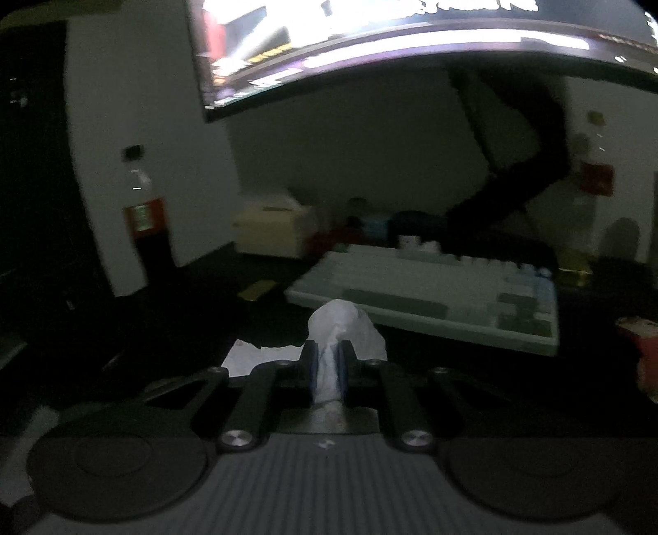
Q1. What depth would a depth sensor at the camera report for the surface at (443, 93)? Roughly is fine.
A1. 43 centimetres

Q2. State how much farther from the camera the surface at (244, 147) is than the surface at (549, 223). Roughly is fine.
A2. 27 centimetres

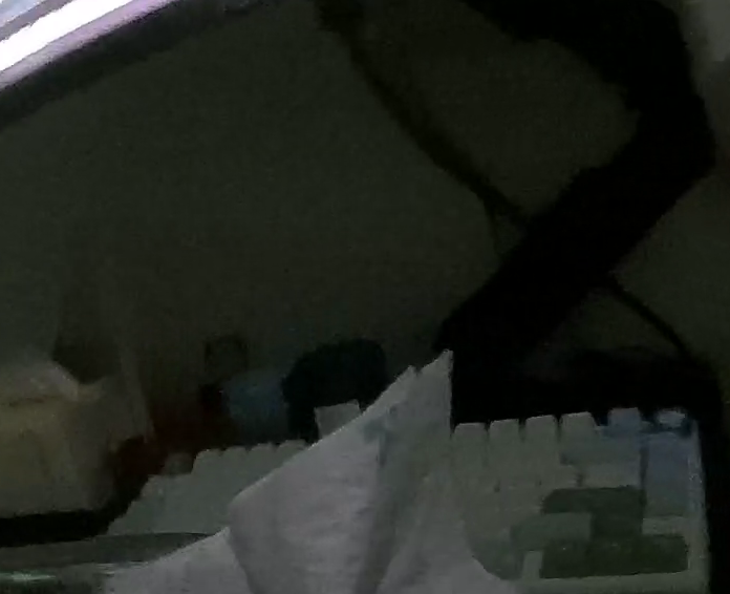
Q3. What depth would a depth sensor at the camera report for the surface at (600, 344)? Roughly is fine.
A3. 53 centimetres

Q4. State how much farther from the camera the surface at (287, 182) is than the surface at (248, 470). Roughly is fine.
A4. 18 centimetres

